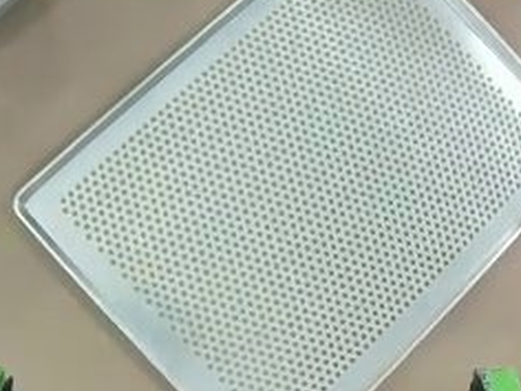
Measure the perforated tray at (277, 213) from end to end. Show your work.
True size ≈ 40.6 cm
Edges: (139, 346), (486, 24)
Size in pixels = √((486 − 139)² + (346 − 24)²) = 473 px
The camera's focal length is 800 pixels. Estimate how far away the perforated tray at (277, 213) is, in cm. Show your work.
Distance from the camera = focal length × true size ÷ size in pixels = 800 × 40.6 ÷ 473 = 68.7 cm
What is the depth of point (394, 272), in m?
0.646
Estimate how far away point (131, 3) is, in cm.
65.5
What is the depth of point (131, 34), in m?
0.651
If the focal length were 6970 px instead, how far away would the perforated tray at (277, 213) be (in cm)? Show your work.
Distance from the camera = focal length × true size ÷ size in pixels = 6970 × 40.6 ÷ 473 = 598.3 cm
